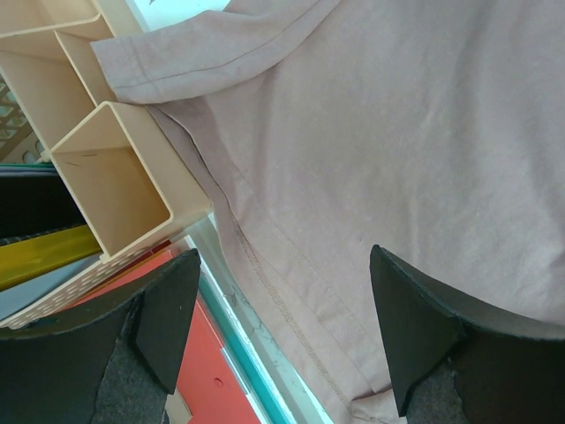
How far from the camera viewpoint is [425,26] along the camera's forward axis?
0.751 feet

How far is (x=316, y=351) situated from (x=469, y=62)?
0.817ft

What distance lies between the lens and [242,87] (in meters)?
0.274

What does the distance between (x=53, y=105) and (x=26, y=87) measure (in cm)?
1.8

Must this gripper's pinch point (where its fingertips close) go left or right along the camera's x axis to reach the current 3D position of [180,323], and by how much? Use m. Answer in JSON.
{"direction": "left", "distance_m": 0.036}

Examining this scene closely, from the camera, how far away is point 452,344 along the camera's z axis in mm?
75

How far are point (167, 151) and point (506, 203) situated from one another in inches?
9.22

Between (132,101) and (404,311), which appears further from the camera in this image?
(132,101)

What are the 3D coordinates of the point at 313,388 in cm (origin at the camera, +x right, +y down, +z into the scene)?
(2.3, 15.6, 30.6)

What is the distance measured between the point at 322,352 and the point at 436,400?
0.740 ft

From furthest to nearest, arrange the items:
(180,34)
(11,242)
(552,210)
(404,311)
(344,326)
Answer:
1. (344,326)
2. (180,34)
3. (552,210)
4. (11,242)
5. (404,311)

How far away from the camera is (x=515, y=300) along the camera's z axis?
0.244 meters

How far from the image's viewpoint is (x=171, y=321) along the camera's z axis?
112 millimetres

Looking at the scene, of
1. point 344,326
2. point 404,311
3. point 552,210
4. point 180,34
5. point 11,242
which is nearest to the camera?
point 404,311

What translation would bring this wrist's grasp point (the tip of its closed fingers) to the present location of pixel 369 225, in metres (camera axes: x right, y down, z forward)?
(0.064, -0.009, 0.115)

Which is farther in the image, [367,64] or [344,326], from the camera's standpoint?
[344,326]

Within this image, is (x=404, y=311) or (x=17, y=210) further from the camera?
(x=17, y=210)

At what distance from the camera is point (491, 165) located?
0.762ft

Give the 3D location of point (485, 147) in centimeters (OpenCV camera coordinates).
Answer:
(13.3, -4.5, 23.1)

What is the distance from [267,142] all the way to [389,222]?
11.3 cm

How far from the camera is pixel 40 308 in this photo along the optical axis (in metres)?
0.300

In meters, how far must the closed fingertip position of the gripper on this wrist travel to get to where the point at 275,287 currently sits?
0.156

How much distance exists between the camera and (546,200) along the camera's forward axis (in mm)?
226

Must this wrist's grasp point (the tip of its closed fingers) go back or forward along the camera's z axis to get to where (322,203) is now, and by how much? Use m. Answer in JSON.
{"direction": "forward", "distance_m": 0.123}

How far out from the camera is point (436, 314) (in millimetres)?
83

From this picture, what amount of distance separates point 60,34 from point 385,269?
0.273 m

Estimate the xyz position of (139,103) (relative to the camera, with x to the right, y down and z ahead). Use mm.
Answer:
(-99, -74, 232)
